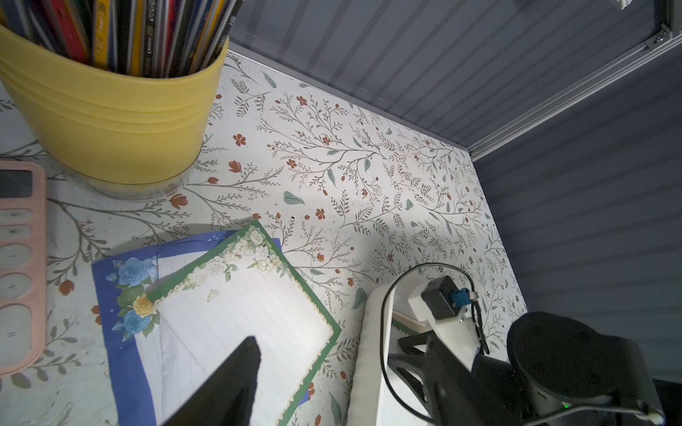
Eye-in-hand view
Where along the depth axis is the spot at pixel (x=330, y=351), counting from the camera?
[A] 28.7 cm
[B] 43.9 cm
[A] 28.7 cm
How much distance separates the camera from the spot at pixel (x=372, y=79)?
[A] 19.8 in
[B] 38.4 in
[A] 19.8 in
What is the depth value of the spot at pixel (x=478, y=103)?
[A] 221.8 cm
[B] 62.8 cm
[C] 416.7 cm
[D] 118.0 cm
[B] 62.8 cm
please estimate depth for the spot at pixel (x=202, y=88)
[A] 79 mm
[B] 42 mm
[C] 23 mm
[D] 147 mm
[D] 147 mm
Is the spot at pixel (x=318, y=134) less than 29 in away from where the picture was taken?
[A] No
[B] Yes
[B] Yes
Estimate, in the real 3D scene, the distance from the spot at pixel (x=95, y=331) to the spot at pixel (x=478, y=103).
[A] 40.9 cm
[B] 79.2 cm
[B] 79.2 cm
